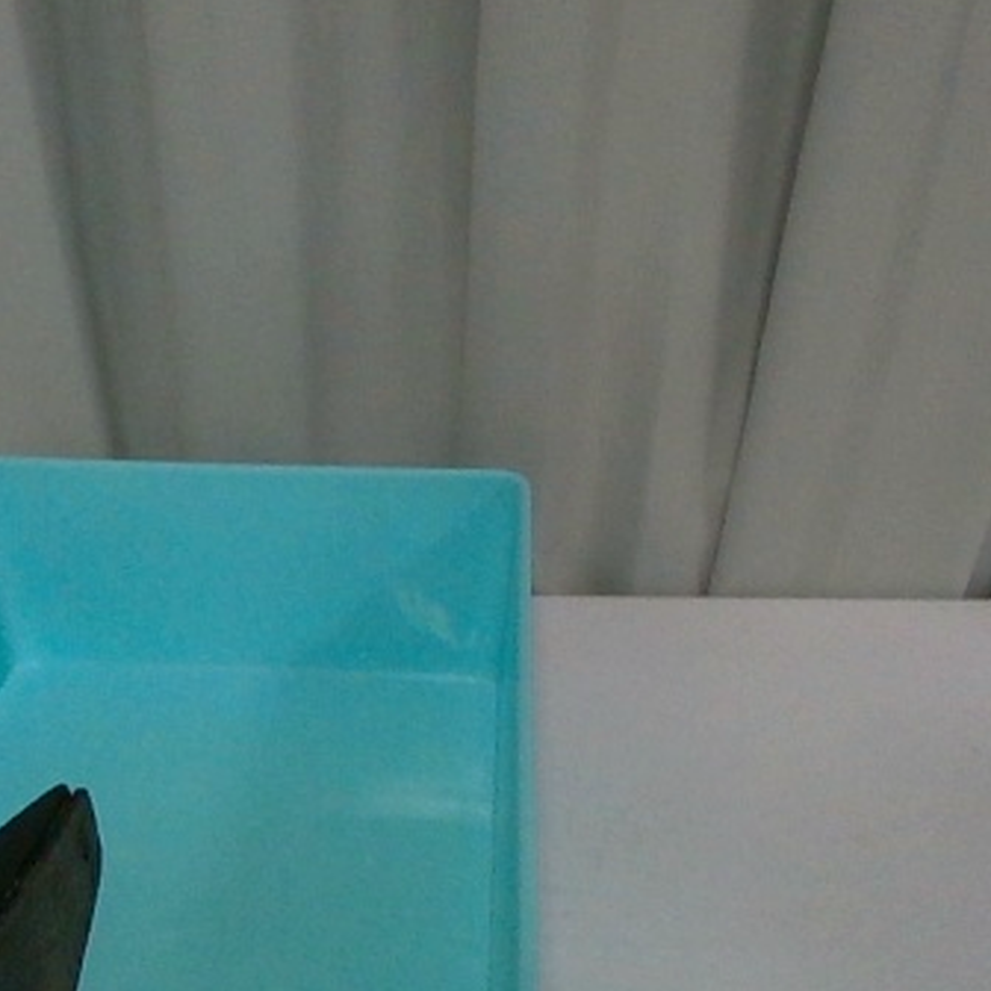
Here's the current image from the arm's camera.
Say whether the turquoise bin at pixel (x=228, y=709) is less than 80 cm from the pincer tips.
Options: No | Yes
Yes
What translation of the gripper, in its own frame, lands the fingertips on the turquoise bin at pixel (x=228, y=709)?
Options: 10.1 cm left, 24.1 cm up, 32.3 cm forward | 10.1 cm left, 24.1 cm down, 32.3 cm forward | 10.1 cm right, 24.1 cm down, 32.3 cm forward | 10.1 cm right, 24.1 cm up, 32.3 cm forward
10.1 cm left, 24.1 cm down, 32.3 cm forward
